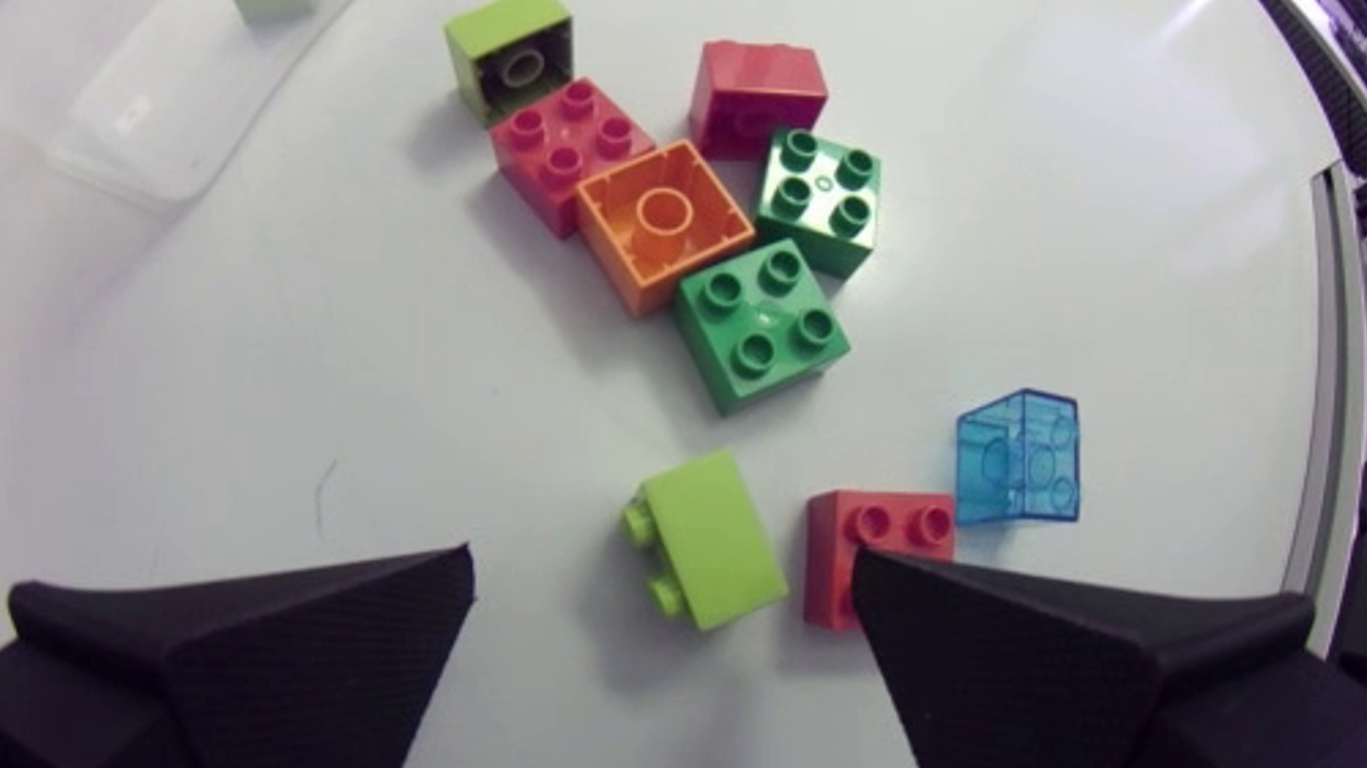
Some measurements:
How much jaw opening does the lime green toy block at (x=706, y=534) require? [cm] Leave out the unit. 2.0
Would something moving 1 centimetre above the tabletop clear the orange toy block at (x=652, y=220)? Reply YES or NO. NO
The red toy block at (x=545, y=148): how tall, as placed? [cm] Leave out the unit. 2.3
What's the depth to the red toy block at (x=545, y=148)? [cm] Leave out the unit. 14.6
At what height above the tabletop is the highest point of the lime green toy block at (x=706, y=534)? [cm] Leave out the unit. 3.2
